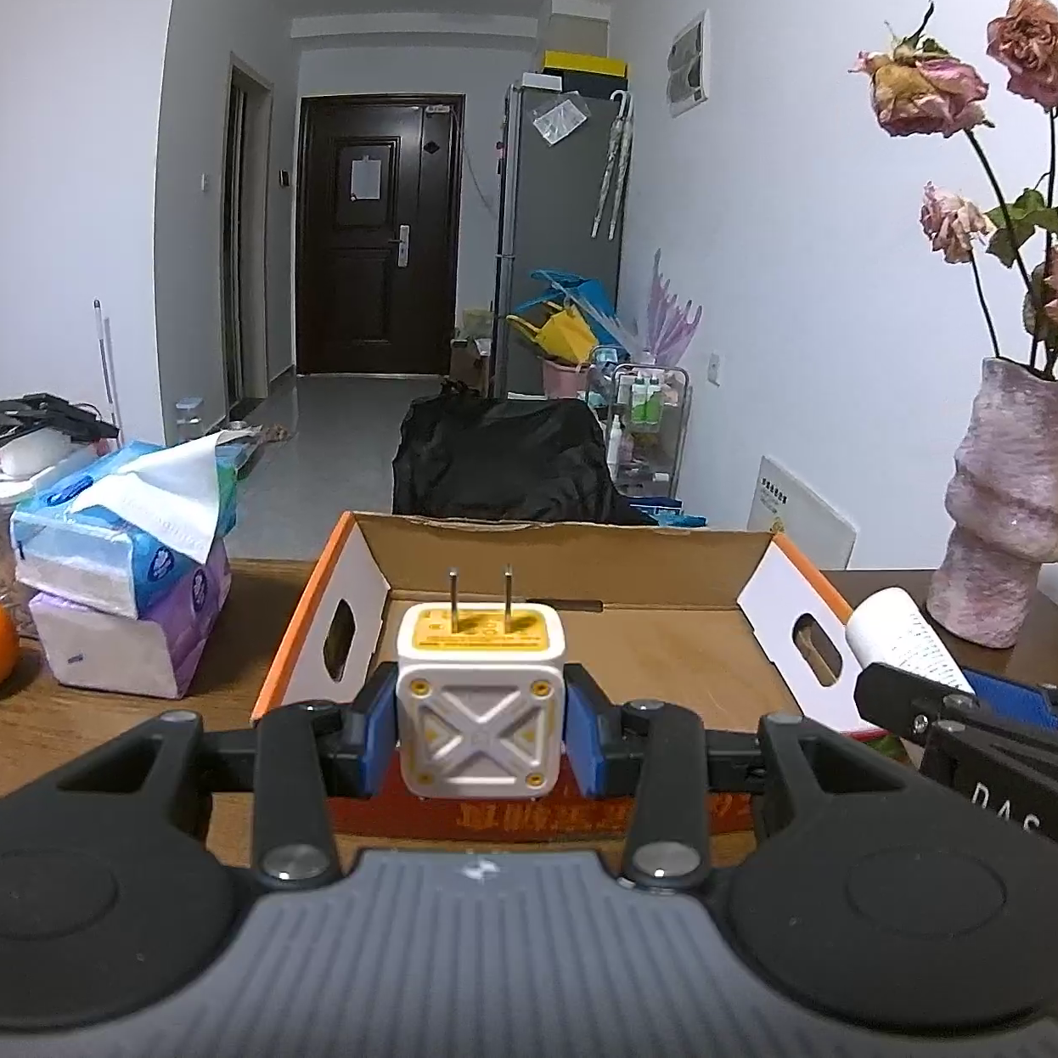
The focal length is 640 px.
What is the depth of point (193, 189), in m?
2.445
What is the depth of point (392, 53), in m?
3.542
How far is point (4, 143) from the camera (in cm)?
180.9
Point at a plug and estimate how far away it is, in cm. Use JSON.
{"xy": [481, 702], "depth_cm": 13.5}
